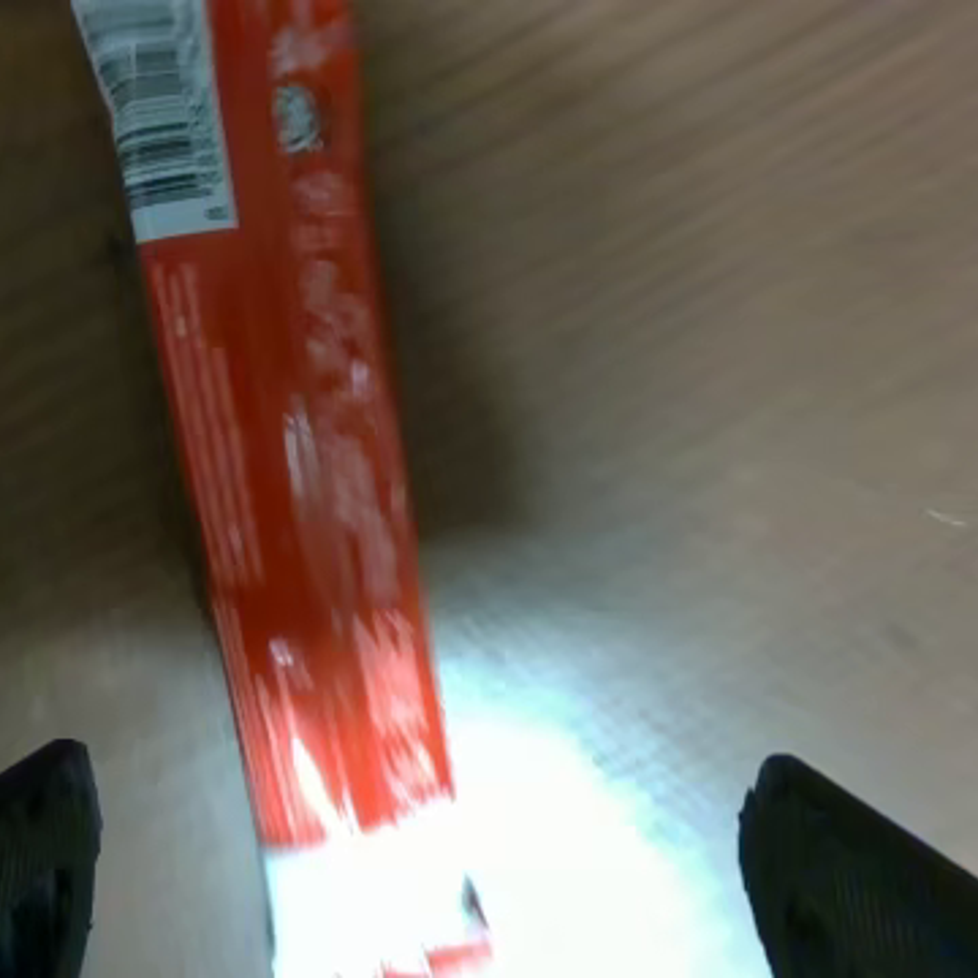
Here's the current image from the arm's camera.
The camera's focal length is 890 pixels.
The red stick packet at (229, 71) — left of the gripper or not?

Yes

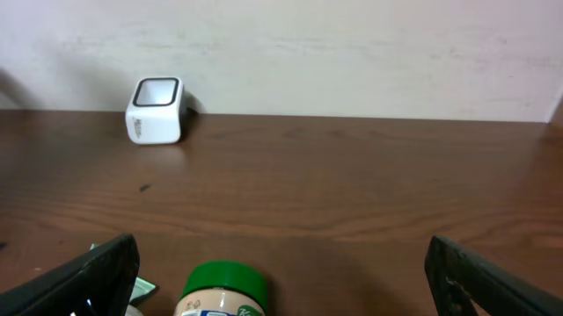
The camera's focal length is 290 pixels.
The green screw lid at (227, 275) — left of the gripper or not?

Yes

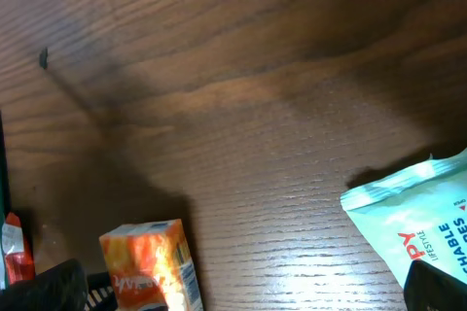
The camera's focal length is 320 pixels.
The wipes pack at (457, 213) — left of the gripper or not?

No

